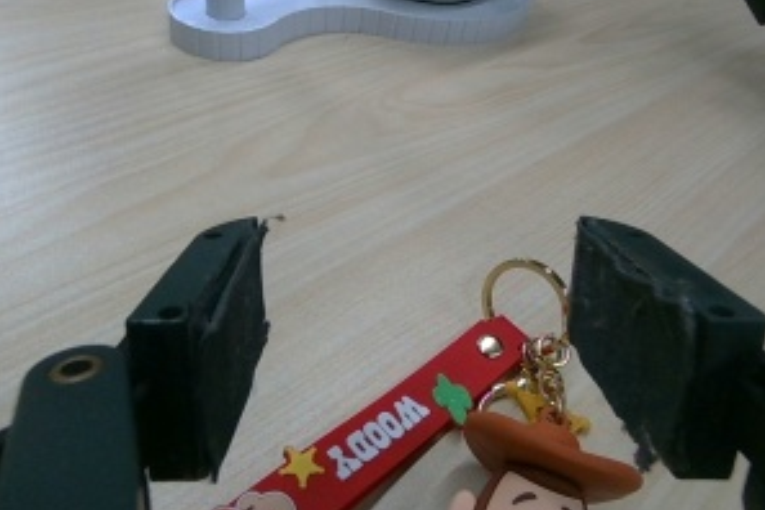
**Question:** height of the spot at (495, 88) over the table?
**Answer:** 0.000 m

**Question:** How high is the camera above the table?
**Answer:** 0.144 m

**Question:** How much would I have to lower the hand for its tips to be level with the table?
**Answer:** 0.063 m

